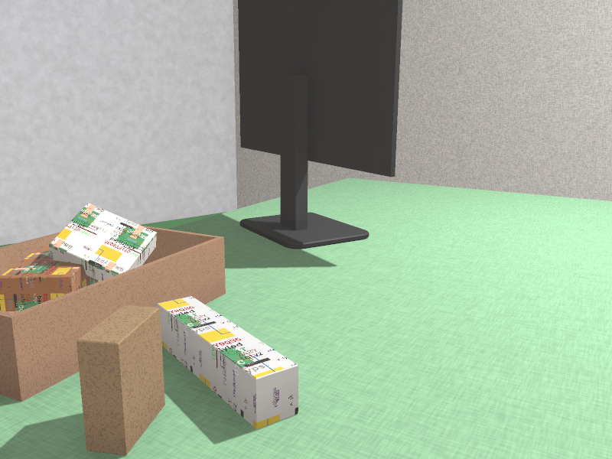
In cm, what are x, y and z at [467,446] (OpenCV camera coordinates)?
(11.9, 16.0, 42.6)

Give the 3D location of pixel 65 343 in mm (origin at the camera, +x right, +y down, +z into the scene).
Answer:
(-215, 102, 516)

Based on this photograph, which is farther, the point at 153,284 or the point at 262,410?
the point at 153,284

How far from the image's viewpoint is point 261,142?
1.17m

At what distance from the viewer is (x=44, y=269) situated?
594 millimetres

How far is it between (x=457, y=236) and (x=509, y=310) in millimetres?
365

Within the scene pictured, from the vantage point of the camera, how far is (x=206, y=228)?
109.2 centimetres

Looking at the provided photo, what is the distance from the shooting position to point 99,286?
1.791 feet

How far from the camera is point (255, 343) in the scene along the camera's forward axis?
0.49 meters

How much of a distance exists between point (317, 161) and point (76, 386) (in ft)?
1.95

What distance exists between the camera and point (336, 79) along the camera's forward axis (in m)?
0.92

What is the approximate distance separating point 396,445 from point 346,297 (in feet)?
1.04

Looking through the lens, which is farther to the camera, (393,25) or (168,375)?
(393,25)

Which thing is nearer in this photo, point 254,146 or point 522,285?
point 522,285

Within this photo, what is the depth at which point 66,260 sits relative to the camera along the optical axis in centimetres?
61.8

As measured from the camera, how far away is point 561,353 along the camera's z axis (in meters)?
0.58

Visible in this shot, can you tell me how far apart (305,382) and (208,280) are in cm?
23.5
